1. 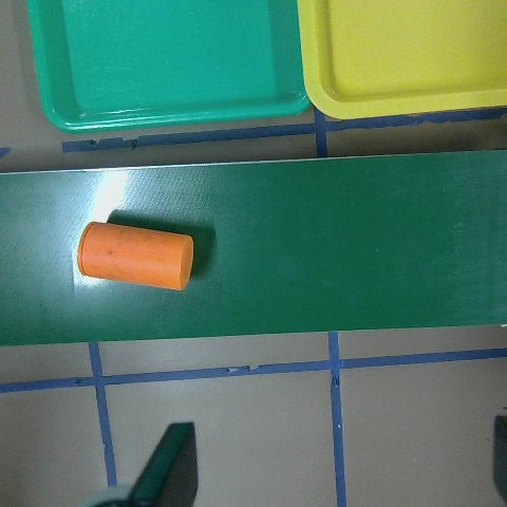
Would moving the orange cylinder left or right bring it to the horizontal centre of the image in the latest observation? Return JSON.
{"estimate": "right"}
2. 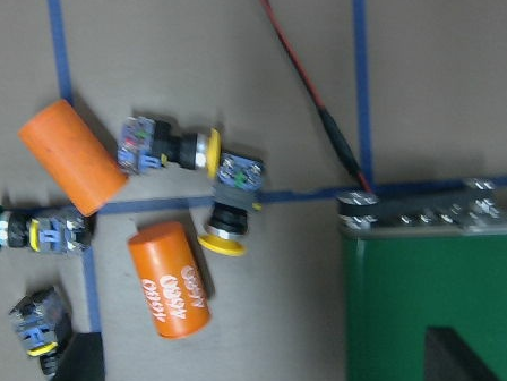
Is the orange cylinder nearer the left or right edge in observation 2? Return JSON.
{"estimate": "left"}
